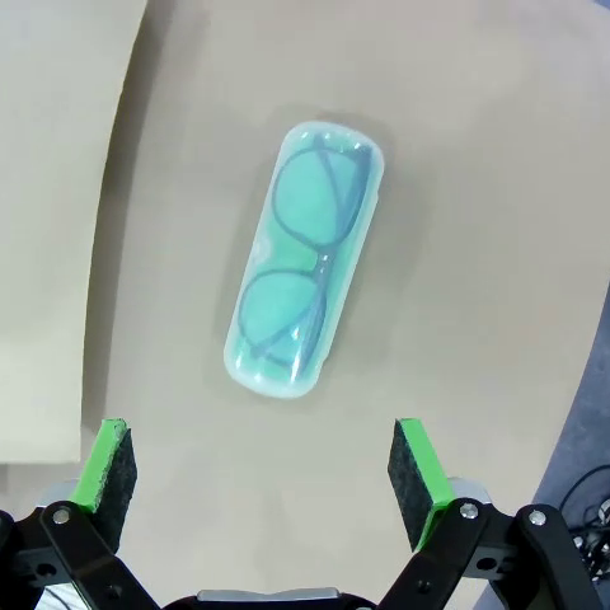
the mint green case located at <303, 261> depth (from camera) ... 26 cm
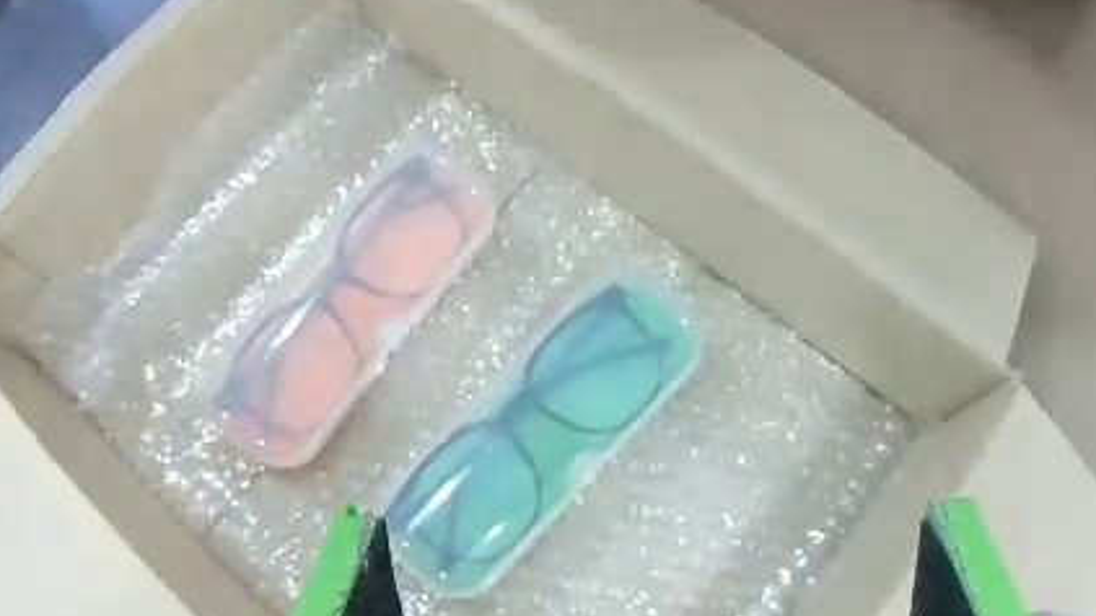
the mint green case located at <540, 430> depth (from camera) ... 38 cm
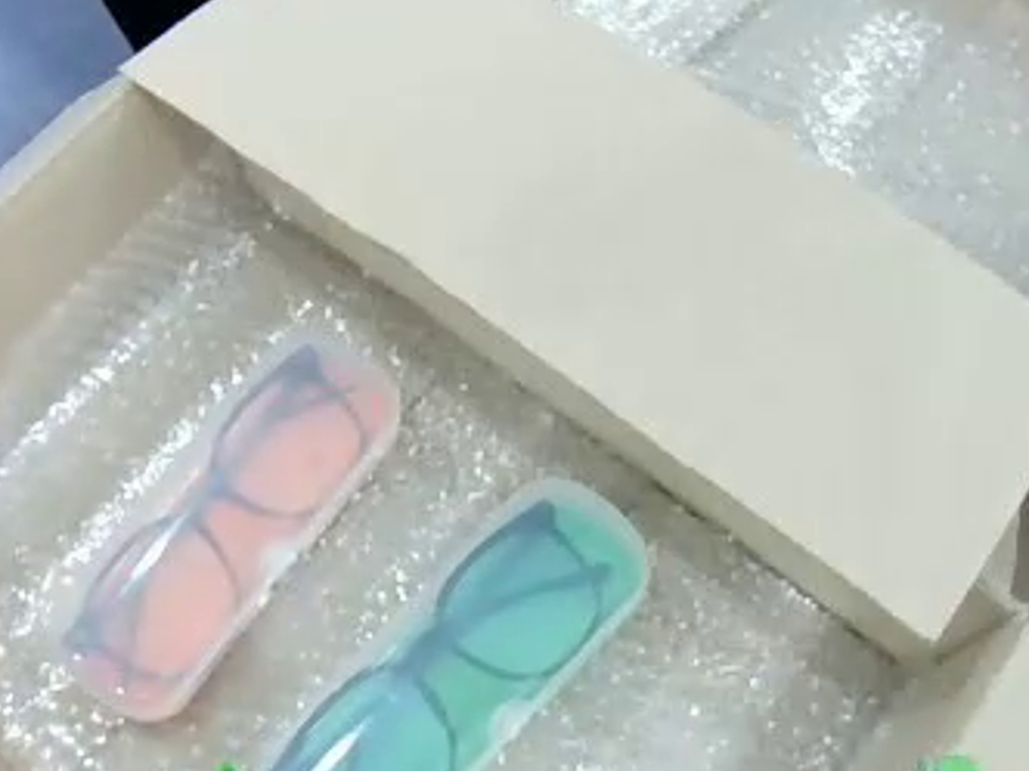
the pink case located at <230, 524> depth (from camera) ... 43 cm
